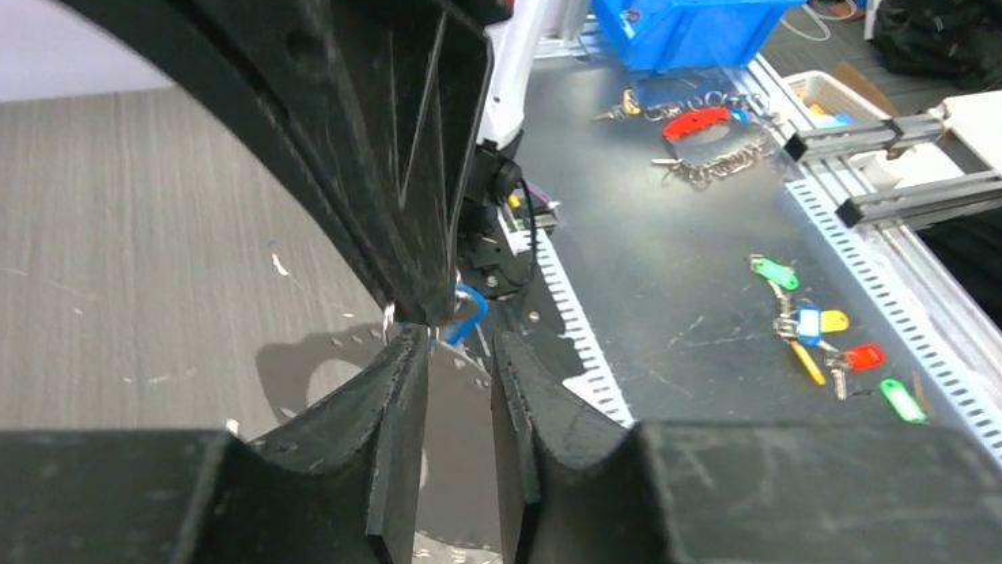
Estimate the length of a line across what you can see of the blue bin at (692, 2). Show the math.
Physical span: about 26.4 cm
Edges: (593, 6), (794, 6)
Span in pixels = 794 - 593 = 201 px
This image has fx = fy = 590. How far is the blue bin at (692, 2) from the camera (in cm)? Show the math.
Distance from the camera = focal length * physical span / span in pixels = 590 * 26.4 / 201 = 77.5 cm
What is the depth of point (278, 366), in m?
0.52
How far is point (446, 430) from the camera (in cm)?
50.9
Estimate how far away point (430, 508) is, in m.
0.48
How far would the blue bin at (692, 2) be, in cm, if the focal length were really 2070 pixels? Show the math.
Distance from the camera = focal length * physical span / span in pixels = 2070 * 26.4 / 201 = 271.9 cm
